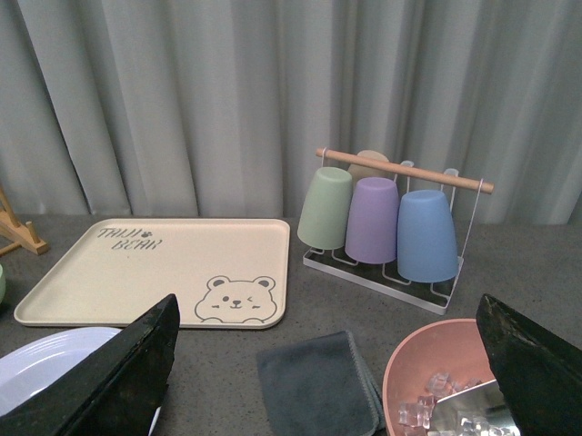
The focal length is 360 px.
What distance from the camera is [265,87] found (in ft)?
2.024

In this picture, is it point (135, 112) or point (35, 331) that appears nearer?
point (35, 331)

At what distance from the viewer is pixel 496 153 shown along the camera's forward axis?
26.19 inches

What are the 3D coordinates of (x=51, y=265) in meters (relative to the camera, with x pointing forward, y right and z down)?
(0.612, -0.410, 0.074)

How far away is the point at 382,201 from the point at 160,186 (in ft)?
1.463

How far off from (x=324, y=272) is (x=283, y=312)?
0.375ft

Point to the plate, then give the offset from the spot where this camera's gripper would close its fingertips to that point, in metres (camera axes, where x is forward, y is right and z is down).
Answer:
(45, 360), offset (0.318, -0.296, 0.138)

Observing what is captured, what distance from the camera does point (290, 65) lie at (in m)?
0.624

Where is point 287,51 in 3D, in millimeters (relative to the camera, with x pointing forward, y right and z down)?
(613, -7, -292)

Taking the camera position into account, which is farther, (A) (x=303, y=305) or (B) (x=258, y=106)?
(B) (x=258, y=106)

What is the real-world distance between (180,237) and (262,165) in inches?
8.02

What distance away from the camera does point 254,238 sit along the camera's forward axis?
2.190 ft

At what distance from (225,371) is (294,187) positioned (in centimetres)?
40.3

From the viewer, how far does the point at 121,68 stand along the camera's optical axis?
585mm

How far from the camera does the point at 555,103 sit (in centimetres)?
62.3

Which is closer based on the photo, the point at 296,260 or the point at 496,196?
the point at 296,260

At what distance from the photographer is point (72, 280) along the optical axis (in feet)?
1.894

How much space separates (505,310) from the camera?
90 mm
